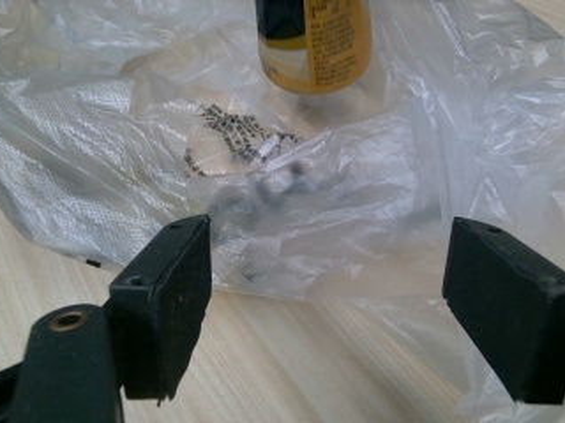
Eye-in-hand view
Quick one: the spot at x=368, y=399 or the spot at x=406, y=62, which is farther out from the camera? the spot at x=406, y=62
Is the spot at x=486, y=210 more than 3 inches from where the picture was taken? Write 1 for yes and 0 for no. 1
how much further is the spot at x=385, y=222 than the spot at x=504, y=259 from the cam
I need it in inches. approximately 3.2 inches
